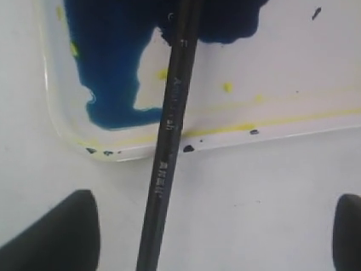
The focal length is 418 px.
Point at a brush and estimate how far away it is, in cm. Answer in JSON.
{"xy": [162, 161], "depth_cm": 21.5}
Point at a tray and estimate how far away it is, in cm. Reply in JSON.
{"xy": [285, 114], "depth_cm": 22.8}
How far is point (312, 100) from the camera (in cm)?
22.8
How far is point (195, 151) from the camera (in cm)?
22.7
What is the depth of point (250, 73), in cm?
22.9
